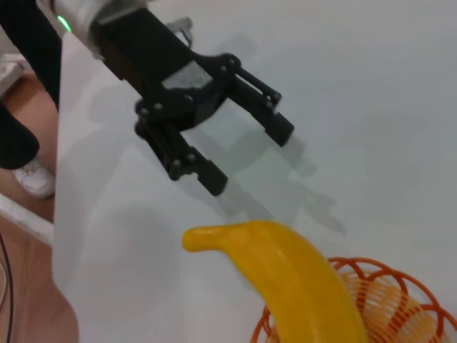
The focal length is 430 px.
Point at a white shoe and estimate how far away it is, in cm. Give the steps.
Position in the image: (32, 179)
Edge pixels: (24, 166), (50, 195)
Span in the image = √((50 - 24)² + (195 - 166)²) = 39 px
Physical span ≈ 13.3 cm
Distance from the camera = focal length × physical span / span in the image = 430 × 13.3 / 39 = 146.6 cm
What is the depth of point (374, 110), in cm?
42.3
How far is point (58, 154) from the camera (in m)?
0.472
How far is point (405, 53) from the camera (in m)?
0.465
